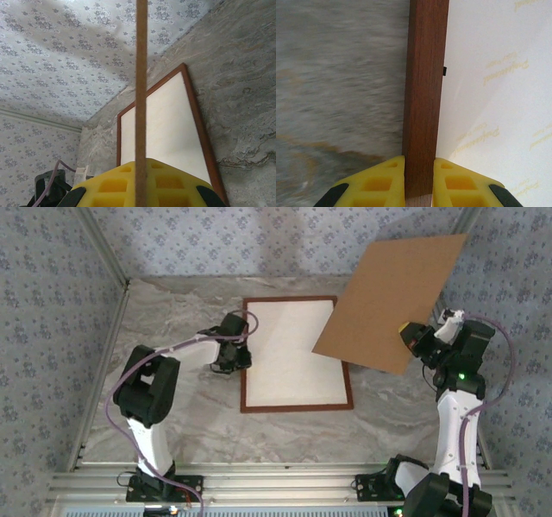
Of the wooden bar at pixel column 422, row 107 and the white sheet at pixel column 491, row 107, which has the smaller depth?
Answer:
The wooden bar
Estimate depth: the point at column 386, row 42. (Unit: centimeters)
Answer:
About 8.5 centimeters
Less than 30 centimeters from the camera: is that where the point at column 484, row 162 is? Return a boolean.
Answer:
True
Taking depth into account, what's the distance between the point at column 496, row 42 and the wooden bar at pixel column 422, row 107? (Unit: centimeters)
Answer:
About 6.1 centimeters
